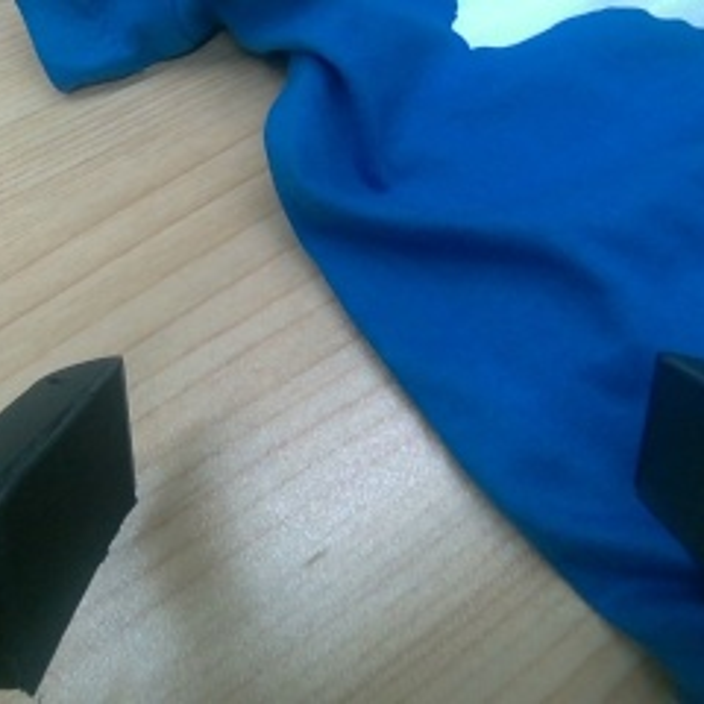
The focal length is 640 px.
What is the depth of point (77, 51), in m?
0.145
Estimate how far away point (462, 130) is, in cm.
13.1
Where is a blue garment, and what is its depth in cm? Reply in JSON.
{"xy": [629, 186], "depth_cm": 10.5}
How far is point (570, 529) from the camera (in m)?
0.098
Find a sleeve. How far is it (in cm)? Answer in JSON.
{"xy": [98, 36], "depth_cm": 14.4}
